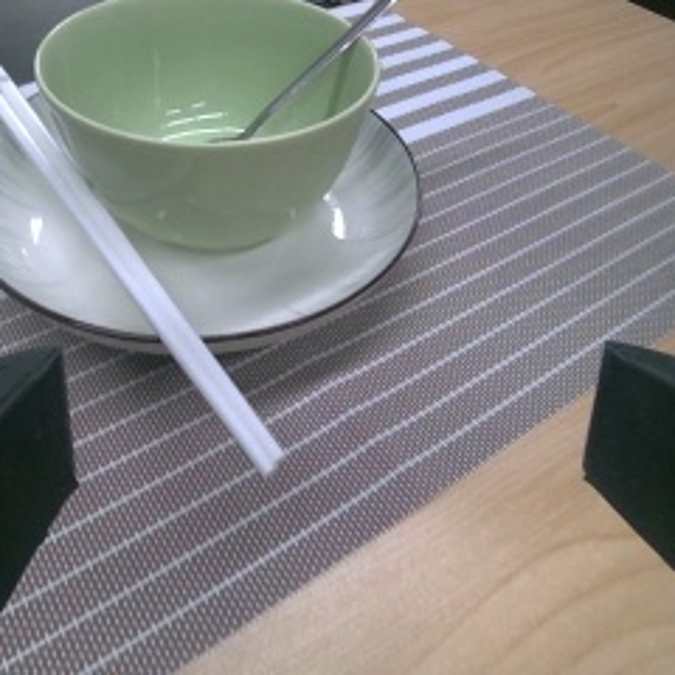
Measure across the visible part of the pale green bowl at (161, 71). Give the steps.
True size ≈ 9.6 cm
Edge pixels: (57, 125), (358, 125)
Size in the image = 358 - 57 = 301 px
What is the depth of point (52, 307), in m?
0.21
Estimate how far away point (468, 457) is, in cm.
20.0
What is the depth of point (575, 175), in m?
0.30
